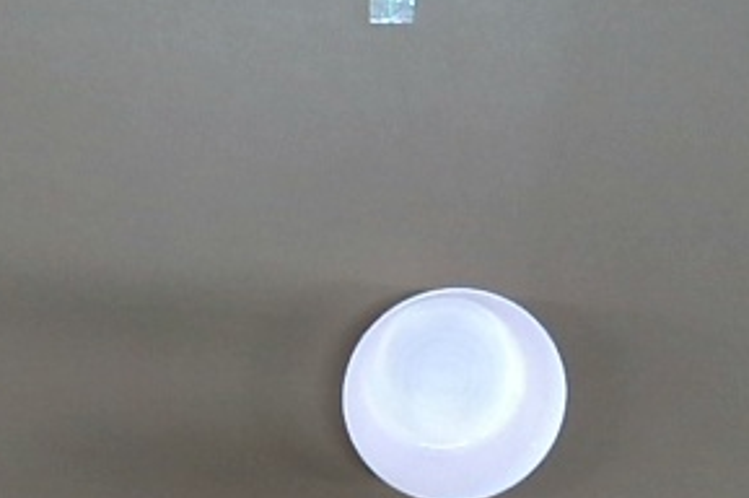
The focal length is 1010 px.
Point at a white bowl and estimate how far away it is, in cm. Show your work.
Location: (454, 385)
Edges: (343, 395), (566, 395)
Span in the image = 566 − 343 = 223 px
Real span ≈ 12.6 cm
Distance = focal length × real span ÷ span in the image = 1010 × 12.6 ÷ 223 = 57.1 cm
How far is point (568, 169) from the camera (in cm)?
55.5
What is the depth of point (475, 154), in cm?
55.4
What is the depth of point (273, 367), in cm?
58.3
